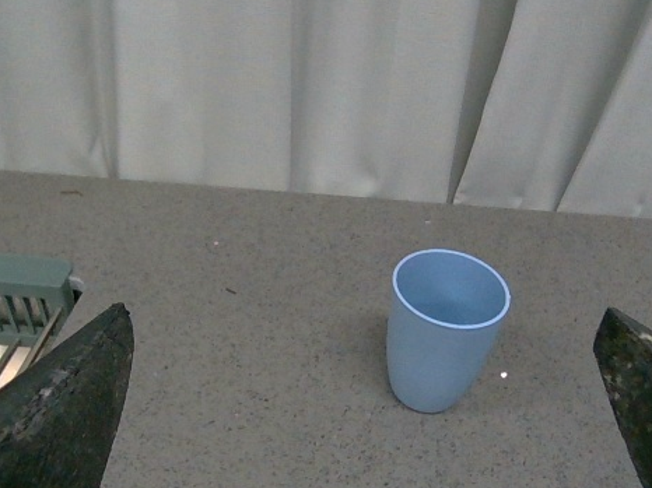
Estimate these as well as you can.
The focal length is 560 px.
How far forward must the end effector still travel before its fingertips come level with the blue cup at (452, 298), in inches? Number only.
10.0

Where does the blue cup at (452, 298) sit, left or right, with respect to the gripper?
right

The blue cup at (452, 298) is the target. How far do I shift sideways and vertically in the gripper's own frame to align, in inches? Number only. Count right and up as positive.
4.0, -7.4

